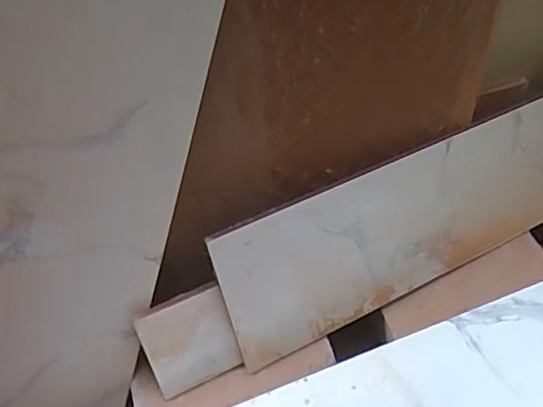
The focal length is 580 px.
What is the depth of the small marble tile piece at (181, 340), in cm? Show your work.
Edges: (146, 357), (231, 322)
Physical size ≈ 8.2 cm
Apparent size = √((231 - 146)² + (357 - 322)²) = 92 px
Depth = focal length · physical size / apparent size = 580 · 8.2 / 92 = 51.7 cm
